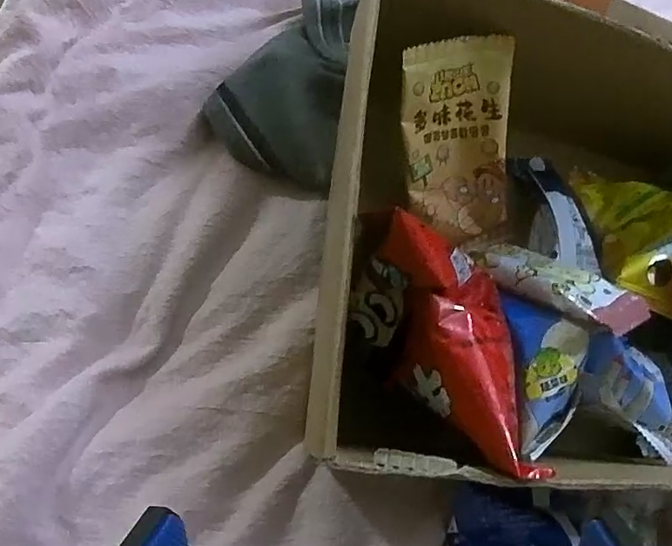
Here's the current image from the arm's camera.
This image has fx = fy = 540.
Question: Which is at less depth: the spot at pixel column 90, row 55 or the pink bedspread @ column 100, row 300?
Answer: the pink bedspread @ column 100, row 300

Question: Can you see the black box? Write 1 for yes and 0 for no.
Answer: 0

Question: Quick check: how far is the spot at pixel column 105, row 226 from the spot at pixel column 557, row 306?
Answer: approximately 225 millimeters

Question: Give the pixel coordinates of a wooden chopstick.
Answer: no wooden chopstick in this image

